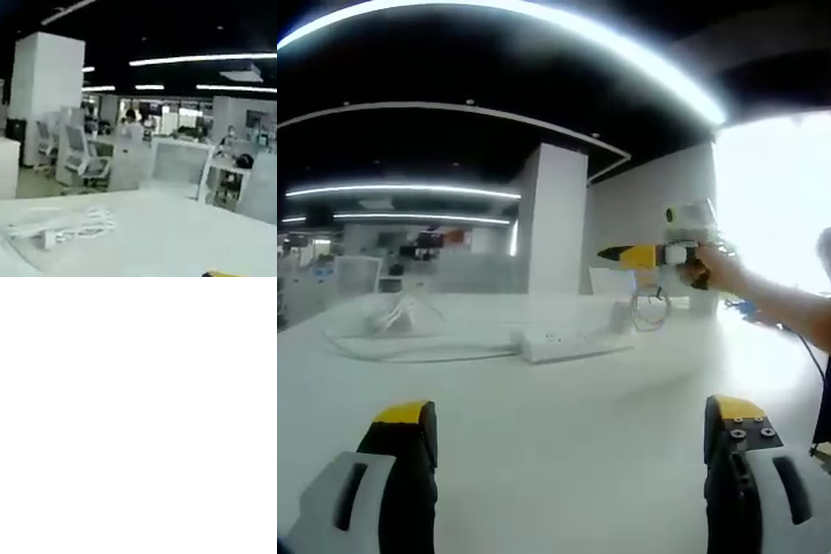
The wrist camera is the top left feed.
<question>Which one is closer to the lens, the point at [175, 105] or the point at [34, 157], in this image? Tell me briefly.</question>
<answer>It's the point at [34, 157].</answer>
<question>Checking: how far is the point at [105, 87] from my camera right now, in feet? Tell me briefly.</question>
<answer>Depth: 17.0 ft.</answer>
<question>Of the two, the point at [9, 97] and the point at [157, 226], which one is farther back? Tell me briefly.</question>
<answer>Looks like the point at [9, 97].</answer>
